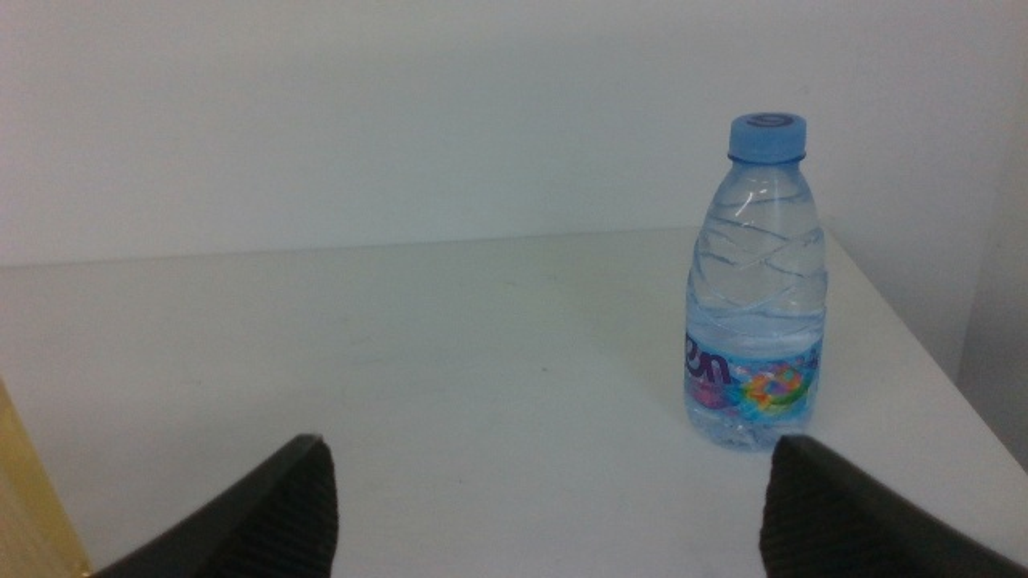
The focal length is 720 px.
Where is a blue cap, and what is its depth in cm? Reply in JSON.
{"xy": [768, 134], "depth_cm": 31.3}
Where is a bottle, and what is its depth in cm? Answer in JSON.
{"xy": [758, 278], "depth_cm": 33.6}
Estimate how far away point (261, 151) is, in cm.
62.8
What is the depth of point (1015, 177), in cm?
57.5
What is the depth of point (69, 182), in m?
0.65
